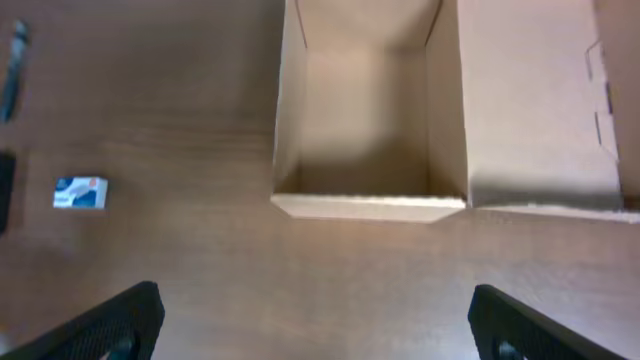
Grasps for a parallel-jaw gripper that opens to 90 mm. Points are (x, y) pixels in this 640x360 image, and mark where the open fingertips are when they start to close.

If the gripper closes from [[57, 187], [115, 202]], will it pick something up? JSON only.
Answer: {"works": true}

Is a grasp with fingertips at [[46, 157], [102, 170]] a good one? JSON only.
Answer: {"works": false, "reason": "misses"}

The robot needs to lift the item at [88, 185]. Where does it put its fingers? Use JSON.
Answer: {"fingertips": [[80, 217], [90, 171]]}

